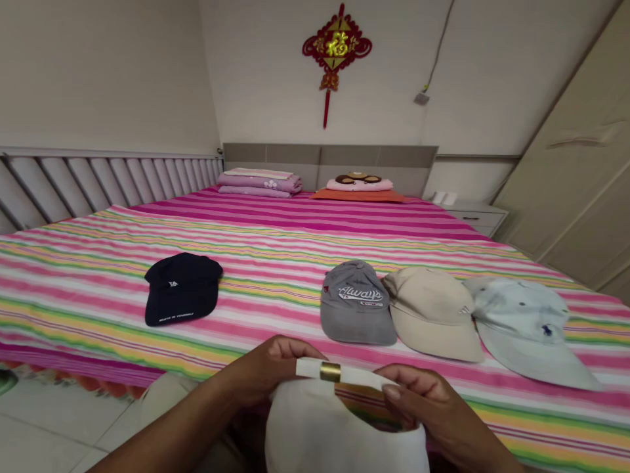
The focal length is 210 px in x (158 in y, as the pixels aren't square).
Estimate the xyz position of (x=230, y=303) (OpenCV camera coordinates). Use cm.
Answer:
(-20.9, 21.7, 48.3)

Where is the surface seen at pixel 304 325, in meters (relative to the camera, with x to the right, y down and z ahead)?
(-0.024, 0.258, 0.444)

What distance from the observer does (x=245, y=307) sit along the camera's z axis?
1.556 feet

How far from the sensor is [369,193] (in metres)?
1.693

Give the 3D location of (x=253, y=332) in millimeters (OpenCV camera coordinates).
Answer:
(-129, 266, 416)

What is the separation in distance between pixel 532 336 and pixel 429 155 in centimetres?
200.5

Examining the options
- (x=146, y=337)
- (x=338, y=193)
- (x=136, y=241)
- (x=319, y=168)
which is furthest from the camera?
(x=319, y=168)

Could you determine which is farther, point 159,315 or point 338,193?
point 338,193

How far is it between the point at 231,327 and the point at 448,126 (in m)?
2.375

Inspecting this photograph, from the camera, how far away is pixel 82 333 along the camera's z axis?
379 millimetres

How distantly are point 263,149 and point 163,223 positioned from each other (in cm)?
152.1

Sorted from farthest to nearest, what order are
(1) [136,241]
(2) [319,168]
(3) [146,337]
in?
(2) [319,168]
(1) [136,241]
(3) [146,337]

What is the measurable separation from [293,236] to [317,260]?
0.824 feet

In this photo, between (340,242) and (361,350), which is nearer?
(361,350)

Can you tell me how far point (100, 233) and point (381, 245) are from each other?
1.199m

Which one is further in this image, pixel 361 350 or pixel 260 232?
pixel 260 232

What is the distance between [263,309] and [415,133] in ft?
7.256

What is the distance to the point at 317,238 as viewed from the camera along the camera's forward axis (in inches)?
35.57

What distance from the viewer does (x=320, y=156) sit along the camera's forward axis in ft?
6.550

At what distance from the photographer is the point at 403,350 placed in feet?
1.324

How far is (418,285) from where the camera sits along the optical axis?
0.489m

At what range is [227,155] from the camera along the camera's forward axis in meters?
2.075

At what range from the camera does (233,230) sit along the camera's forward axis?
90.9 cm
